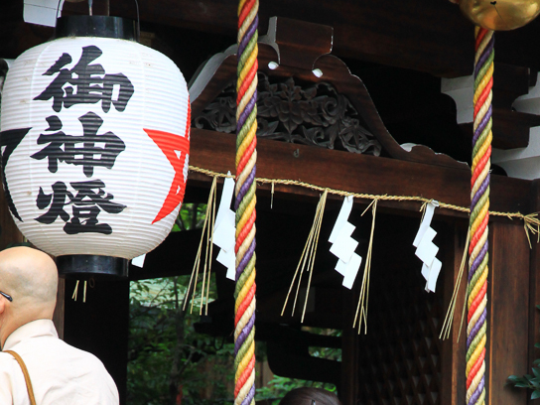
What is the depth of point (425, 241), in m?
9.750
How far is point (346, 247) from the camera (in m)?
9.211
